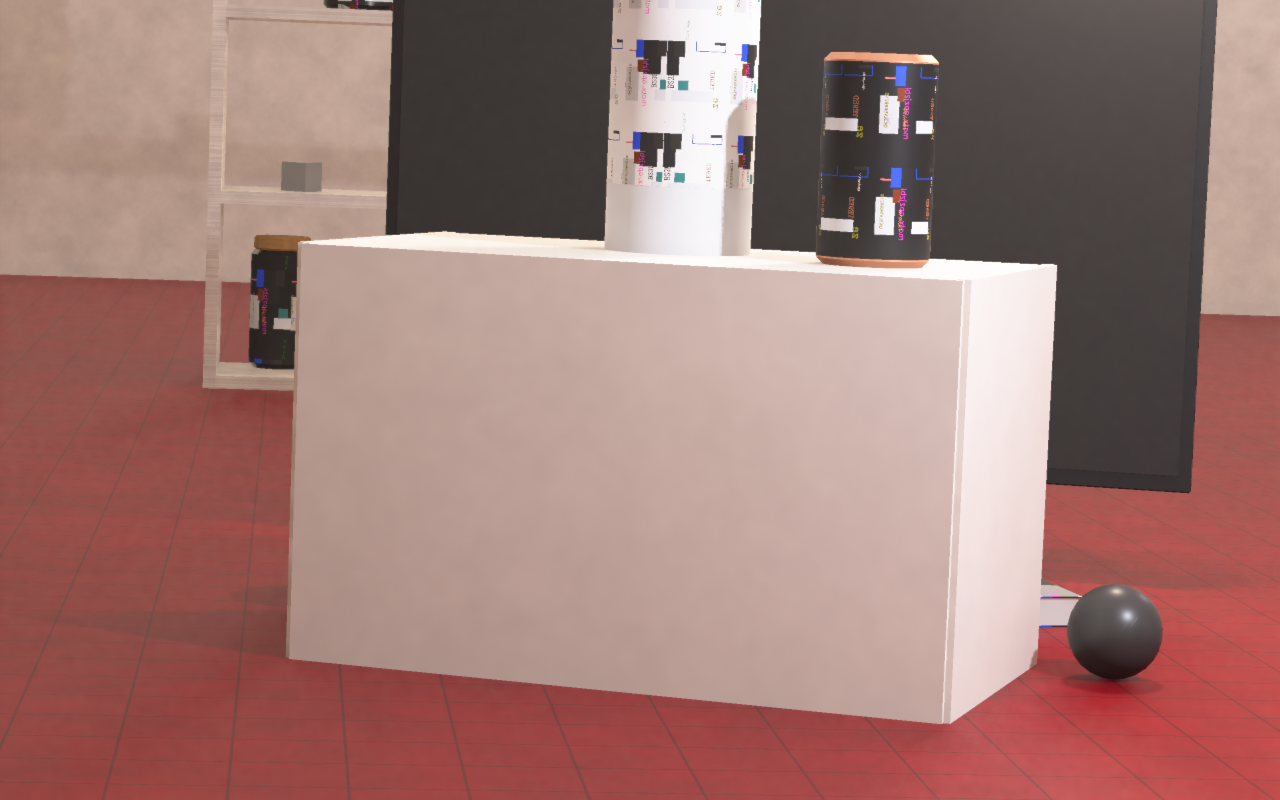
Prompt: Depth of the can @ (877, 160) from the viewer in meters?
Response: 1.91 meters

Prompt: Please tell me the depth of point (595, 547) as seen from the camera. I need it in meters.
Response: 1.90 meters

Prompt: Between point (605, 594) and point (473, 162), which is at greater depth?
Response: Point (473, 162)

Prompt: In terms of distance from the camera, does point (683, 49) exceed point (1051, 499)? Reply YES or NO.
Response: NO

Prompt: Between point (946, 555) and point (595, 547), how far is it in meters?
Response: 0.20 meters

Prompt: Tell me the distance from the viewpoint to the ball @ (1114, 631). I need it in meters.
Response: 1.98 meters

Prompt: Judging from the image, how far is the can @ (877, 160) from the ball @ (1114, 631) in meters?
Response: 0.32 meters

